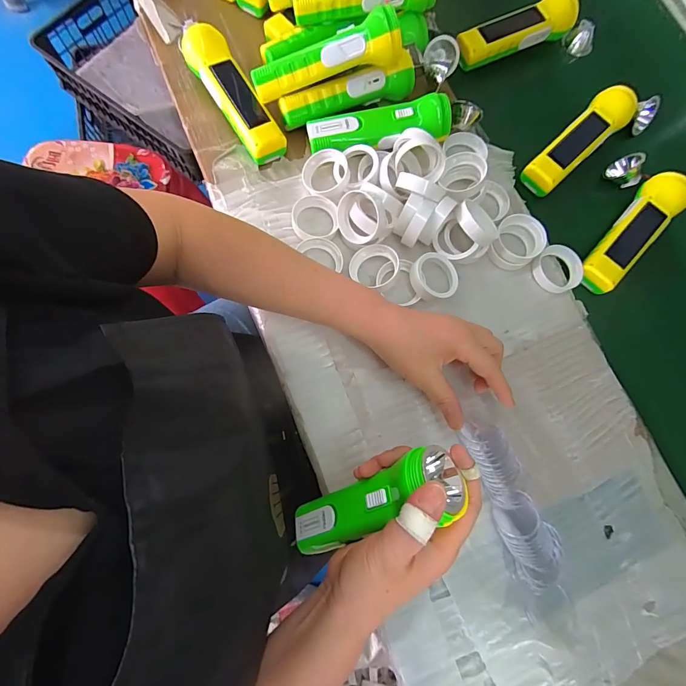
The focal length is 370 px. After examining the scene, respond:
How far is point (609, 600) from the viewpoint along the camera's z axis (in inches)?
13.38

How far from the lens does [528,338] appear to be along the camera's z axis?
1.293ft

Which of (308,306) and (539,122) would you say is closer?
(308,306)

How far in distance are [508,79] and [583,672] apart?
0.672 metres

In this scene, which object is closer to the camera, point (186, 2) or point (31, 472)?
point (31, 472)

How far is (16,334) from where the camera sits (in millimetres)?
165

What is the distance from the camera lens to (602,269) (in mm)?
396

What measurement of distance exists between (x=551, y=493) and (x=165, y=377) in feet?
1.189

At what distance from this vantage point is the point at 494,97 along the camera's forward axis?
522mm

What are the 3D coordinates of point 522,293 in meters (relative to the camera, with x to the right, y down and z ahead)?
(0.195, -0.054, 0.407)

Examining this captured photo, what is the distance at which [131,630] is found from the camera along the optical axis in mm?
155

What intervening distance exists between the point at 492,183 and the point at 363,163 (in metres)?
0.148

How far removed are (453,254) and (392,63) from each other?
0.215 metres

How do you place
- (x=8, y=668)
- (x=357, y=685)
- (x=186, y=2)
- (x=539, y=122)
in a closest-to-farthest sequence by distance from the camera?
(x=8, y=668) < (x=186, y=2) < (x=539, y=122) < (x=357, y=685)

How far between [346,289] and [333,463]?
168 mm

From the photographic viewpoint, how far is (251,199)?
41.4 centimetres

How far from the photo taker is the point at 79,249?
0.672 ft

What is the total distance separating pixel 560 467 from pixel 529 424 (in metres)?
0.049

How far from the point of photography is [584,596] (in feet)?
1.123

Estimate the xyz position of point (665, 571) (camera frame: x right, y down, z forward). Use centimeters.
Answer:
(29.7, 21.0, 34.4)

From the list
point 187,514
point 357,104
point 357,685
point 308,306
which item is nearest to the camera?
point 187,514

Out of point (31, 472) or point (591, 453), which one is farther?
point (591, 453)

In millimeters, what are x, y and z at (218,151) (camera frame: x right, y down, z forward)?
(-144, -221, 432)
